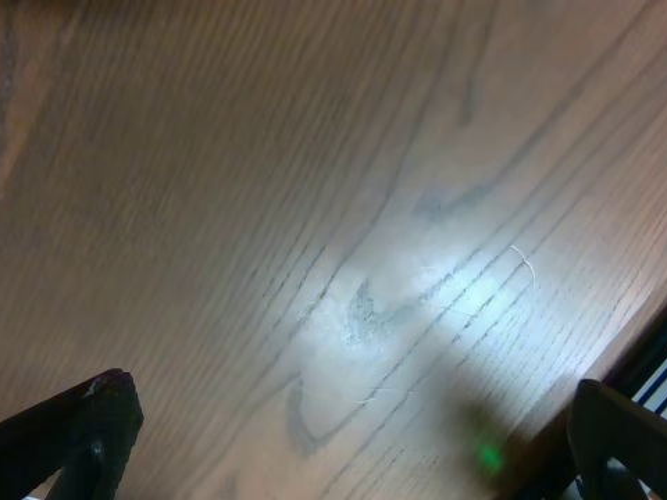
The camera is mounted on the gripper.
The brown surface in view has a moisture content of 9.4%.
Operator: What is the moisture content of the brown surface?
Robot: The brown surface has a moisture content of 9.4%.
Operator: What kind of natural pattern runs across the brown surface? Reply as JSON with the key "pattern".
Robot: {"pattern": "wood grain"}
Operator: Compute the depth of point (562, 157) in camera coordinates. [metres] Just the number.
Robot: 0.248
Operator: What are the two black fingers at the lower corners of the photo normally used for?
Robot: gripping and holding objects
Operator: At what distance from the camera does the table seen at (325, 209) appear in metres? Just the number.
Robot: 0.237
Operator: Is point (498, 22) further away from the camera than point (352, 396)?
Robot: No
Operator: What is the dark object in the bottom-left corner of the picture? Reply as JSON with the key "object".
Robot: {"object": "gripper finger"}
